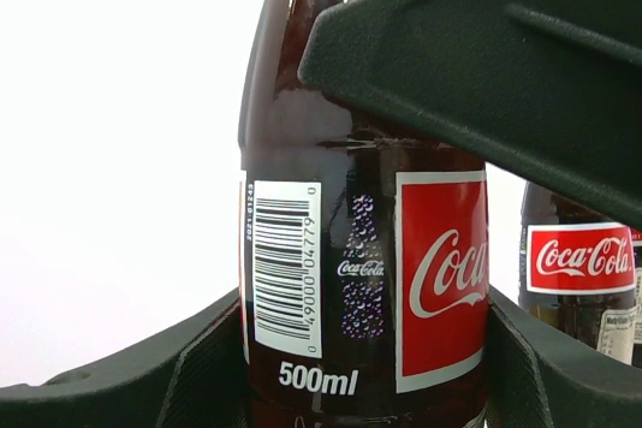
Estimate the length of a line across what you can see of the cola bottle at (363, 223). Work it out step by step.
Physical span ≈ 5.5 cm
Opposite edges: (240, 225), (486, 223)
Span in pixels = √((486 - 240)² + (225 - 223)²) = 246 px
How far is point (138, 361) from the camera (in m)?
0.083
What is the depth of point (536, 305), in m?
0.245
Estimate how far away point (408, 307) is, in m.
0.095
